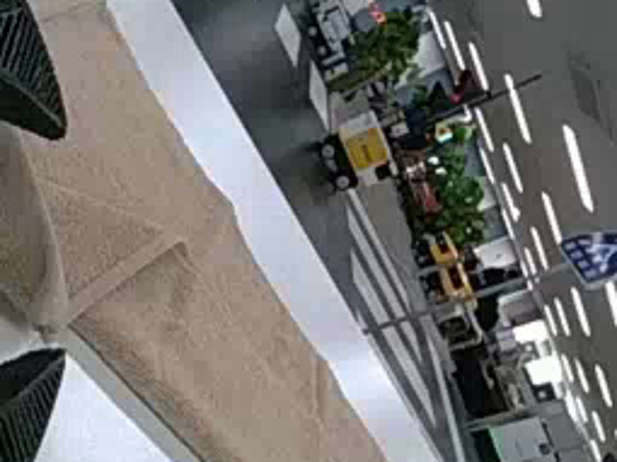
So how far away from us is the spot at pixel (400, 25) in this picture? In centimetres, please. That's 931.6 centimetres.
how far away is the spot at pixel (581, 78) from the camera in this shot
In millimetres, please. About 5449 millimetres from the camera.
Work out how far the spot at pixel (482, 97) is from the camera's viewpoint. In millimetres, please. 6636 millimetres from the camera.
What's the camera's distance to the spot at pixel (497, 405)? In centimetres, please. It's roughly 893.5 centimetres from the lens.
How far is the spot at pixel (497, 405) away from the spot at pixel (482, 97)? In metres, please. Approximately 5.179 metres.
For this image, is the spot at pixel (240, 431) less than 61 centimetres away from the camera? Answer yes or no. Yes
